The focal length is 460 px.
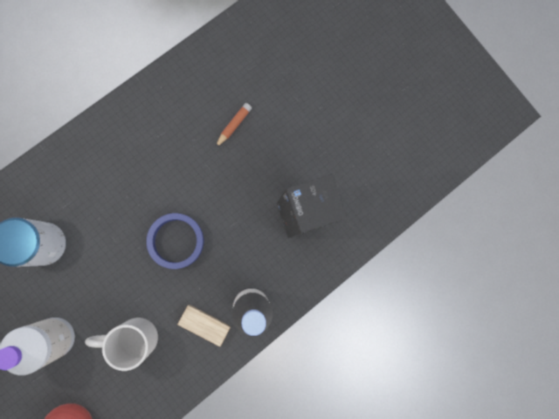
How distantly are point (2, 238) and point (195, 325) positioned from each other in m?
0.327

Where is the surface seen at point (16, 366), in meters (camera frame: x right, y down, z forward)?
(-0.370, 0.220, 0.645)

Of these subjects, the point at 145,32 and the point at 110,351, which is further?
the point at 145,32

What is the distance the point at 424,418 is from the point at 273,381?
1.641 ft

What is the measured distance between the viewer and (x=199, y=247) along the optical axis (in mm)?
794

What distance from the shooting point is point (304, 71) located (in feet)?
2.841

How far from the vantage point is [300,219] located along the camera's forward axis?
64.6cm

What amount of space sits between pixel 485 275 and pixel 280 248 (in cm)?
98.9

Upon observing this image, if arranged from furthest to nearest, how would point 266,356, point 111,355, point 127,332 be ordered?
1. point 266,356
2. point 127,332
3. point 111,355

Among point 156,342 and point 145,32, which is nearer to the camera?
point 156,342

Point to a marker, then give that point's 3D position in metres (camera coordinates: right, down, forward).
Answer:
[234, 123], at (-0.081, -0.156, 0.830)

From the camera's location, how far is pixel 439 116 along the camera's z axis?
878 millimetres

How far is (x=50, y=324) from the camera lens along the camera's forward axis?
2.403ft

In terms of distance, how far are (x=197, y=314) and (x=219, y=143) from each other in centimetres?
30.4

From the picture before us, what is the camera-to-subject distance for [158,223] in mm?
793

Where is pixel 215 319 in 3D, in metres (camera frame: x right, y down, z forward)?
(-0.110, 0.190, 0.789)

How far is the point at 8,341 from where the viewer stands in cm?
65.6

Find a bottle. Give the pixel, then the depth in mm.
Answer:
(36, 346), 663 mm

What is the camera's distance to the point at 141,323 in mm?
754

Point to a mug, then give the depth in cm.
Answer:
(127, 343), 78.8 cm
